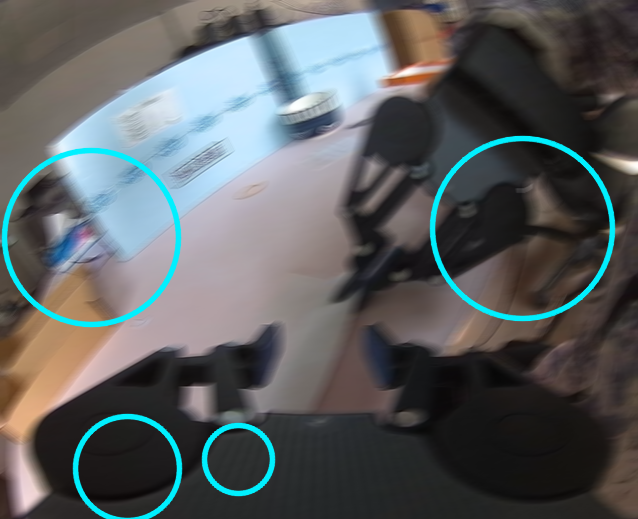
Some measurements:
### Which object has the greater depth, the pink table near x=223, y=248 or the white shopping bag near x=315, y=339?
The pink table

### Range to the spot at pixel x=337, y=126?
0.626 meters

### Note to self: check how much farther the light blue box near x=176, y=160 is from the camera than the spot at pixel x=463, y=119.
0.365 meters

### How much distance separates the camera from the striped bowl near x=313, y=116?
0.561 meters

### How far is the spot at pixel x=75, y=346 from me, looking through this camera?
0.282 meters

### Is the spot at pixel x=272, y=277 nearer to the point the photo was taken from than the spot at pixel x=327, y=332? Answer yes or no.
No

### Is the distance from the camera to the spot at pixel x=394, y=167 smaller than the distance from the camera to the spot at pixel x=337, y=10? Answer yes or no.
Yes

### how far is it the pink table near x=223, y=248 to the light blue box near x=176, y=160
0.276 meters

